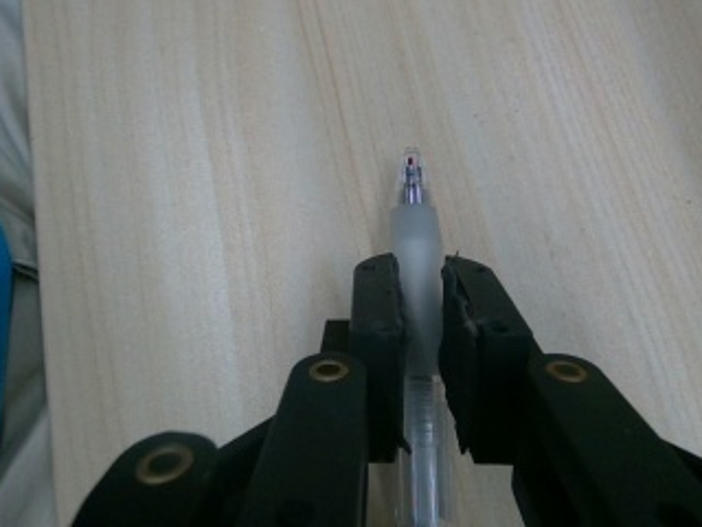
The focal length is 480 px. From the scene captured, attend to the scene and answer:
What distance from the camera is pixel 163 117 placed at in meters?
0.127

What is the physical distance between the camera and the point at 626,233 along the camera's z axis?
0.119m

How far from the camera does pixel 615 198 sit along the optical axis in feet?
0.398

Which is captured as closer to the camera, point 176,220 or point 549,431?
point 549,431

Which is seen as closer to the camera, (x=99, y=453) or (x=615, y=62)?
(x=99, y=453)

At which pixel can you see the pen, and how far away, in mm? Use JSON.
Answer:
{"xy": [415, 236], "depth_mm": 94}

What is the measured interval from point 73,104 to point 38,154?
16mm

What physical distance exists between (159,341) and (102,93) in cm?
6.8

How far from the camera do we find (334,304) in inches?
4.52

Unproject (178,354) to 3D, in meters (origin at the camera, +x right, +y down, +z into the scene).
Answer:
(-0.040, 0.021, 0.113)

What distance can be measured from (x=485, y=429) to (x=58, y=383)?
0.095m

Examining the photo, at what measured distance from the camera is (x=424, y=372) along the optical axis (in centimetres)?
9.4

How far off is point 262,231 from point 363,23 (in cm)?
6.7

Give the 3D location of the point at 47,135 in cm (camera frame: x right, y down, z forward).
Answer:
(-7.8, -3.3, 12.7)

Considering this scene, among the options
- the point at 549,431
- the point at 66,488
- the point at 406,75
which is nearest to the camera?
the point at 549,431

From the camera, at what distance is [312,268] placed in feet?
0.384

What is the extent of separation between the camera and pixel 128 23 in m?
0.134

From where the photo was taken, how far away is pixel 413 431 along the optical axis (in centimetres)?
9.1
